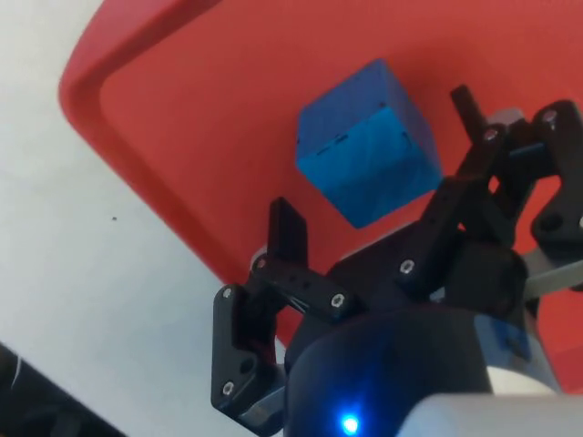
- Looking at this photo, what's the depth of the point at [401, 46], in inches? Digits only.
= 10.4
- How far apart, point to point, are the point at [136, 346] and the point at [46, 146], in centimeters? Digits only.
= 17.9
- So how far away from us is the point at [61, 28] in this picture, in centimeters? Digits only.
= 26.8
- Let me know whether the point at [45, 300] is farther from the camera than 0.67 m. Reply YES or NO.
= NO.
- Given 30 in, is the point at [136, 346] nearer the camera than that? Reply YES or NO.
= YES.
